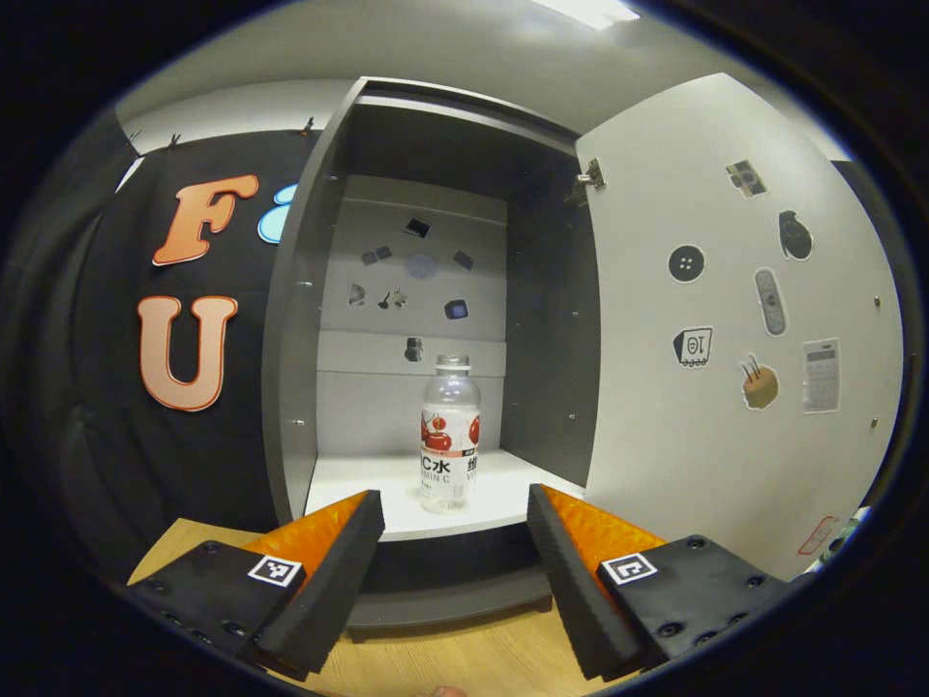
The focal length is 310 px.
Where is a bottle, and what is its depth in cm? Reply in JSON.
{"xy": [452, 393], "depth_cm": 31.0}
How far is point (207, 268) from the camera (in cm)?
54.8
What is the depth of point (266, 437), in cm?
20.6
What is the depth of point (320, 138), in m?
0.221
